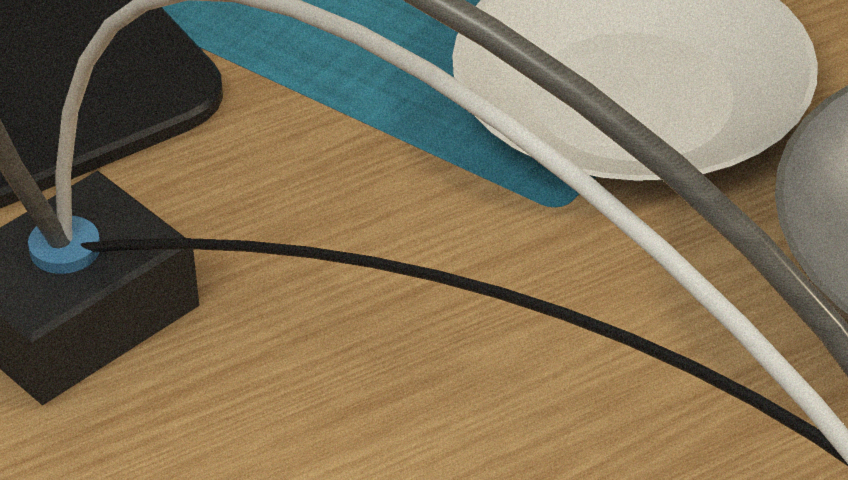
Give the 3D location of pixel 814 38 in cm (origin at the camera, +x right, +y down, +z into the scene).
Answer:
(16.5, -8.5, 104.2)

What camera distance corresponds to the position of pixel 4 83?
1011mm

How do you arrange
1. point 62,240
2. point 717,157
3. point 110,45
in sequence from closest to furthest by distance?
point 62,240
point 717,157
point 110,45

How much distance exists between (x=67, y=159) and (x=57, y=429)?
9.8 cm

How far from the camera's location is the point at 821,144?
37.30 inches

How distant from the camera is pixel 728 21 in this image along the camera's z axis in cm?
103.0

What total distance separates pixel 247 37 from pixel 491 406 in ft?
0.780

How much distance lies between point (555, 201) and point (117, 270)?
0.598ft

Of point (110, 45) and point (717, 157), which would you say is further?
point (110, 45)

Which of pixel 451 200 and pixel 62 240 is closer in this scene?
pixel 62 240

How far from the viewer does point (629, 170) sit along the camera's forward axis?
3.142ft

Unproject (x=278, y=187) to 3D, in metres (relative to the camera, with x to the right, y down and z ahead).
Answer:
(-0.058, -0.021, 0.977)

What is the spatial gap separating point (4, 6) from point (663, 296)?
0.319m

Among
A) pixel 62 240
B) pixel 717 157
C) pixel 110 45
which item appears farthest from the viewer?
pixel 110 45

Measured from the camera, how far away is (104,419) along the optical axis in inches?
34.89

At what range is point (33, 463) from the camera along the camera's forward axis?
871mm

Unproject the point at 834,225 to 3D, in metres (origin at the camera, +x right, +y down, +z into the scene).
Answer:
(0.156, -0.006, 0.936)

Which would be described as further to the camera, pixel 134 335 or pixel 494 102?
pixel 494 102

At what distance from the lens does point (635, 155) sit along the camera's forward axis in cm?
61.7

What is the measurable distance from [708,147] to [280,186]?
171 mm

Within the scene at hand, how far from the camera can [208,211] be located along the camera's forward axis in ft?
3.173

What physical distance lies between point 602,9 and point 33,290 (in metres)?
0.292

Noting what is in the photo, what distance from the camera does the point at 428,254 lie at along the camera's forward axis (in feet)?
3.108
